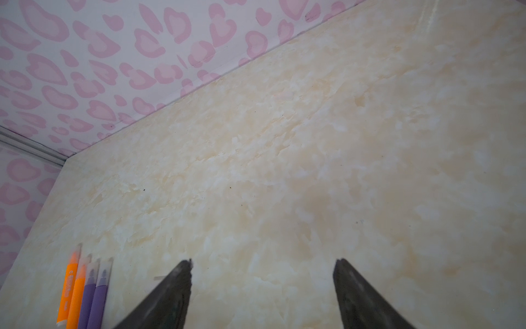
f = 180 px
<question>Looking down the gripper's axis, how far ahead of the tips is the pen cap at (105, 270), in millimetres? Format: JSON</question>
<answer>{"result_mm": 151}</answer>
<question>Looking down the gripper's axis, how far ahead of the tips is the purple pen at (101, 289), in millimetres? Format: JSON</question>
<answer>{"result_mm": 123}</answer>
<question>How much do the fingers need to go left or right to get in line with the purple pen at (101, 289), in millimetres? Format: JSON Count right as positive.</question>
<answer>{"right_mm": -268}</answer>
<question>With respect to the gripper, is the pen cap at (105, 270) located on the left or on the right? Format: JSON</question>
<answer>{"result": "left"}</answer>
